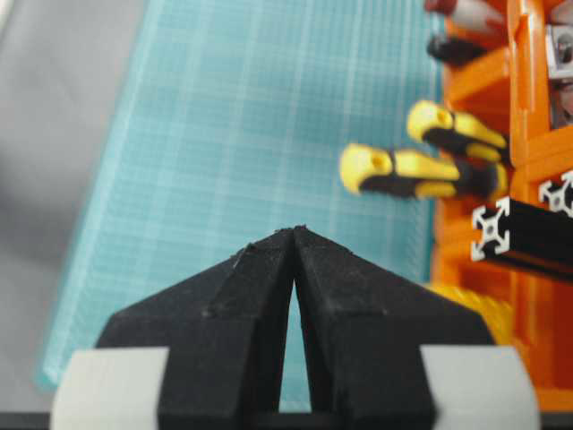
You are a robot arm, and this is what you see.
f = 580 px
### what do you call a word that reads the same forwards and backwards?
it's called a palindrome.

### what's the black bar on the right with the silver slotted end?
it looks like a piece of slotted aluminium extrusion.

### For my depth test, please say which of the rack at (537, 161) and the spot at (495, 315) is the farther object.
The spot at (495, 315)

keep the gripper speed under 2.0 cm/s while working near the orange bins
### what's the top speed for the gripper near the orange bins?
2.0 cm/s

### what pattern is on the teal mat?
a faint grid of lines

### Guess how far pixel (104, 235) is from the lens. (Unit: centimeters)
46.9 cm

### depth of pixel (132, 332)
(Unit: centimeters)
7.7 cm

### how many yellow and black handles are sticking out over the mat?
two of them

